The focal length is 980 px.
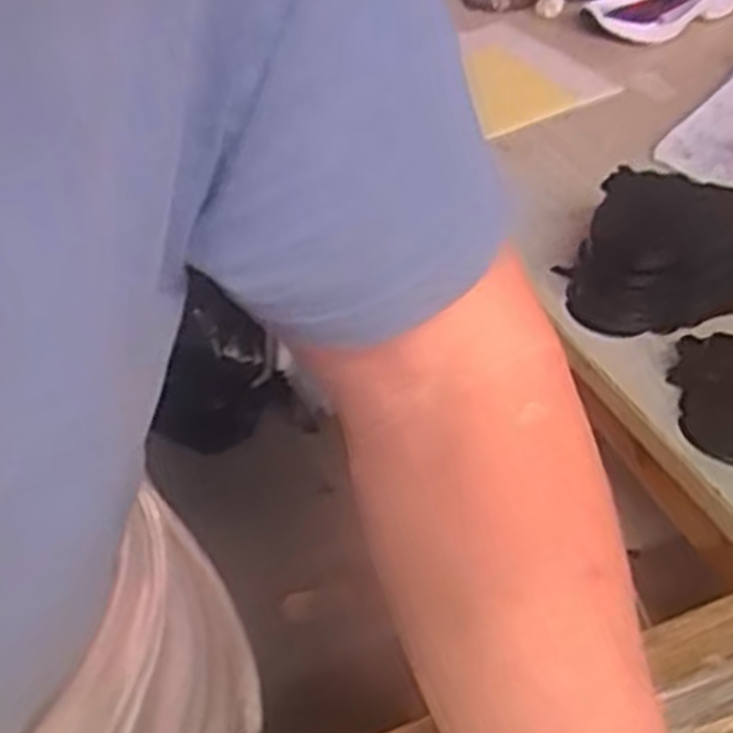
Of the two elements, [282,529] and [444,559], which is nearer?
[444,559]

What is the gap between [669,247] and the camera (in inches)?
30.36

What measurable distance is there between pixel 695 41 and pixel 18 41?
1.17 metres

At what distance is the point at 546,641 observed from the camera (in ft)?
0.93

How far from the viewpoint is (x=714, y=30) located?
1260 millimetres

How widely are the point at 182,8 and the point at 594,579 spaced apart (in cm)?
19.7

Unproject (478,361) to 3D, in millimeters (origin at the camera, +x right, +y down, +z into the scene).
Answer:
(38, -2, 326)

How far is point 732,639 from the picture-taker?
0.37 m

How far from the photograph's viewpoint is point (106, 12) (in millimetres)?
217

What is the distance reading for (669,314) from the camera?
0.77 m

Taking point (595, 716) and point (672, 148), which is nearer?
point (595, 716)

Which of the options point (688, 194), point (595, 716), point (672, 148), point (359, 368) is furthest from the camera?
point (672, 148)

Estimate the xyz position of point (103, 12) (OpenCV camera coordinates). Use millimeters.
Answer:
(-57, -76, 216)

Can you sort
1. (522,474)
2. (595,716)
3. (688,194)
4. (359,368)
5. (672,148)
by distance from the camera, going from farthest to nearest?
(672,148), (688,194), (359,368), (522,474), (595,716)

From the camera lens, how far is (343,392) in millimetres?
347

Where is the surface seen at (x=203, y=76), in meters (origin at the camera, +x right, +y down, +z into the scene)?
(-0.040, -0.071, 0.244)

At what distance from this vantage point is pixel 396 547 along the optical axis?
32.1 cm

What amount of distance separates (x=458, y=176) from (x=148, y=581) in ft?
0.76

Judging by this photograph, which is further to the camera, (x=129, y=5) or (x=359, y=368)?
(x=359, y=368)

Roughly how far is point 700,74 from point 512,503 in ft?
3.29

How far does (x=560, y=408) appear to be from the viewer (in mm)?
325

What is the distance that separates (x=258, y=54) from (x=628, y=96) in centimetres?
97.0

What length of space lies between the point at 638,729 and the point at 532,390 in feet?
0.36
